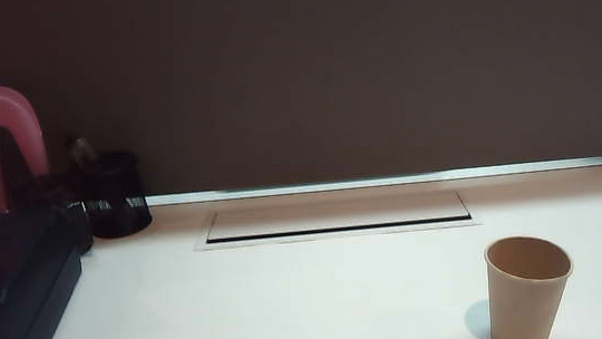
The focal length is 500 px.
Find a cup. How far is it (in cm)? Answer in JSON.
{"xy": [528, 268], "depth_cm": 49.5}
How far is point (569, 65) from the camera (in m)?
0.739
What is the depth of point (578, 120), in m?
0.787
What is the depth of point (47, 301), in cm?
51.9
